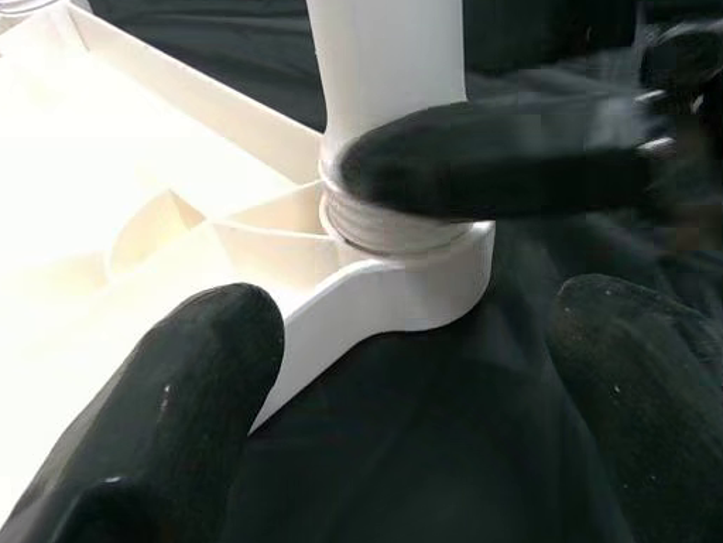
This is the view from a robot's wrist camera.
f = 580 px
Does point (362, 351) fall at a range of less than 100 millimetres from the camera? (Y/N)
N.
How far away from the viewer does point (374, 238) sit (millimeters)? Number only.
168
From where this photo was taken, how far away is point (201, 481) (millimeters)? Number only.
64
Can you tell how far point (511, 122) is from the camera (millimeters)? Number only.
118
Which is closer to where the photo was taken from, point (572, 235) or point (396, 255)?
point (396, 255)
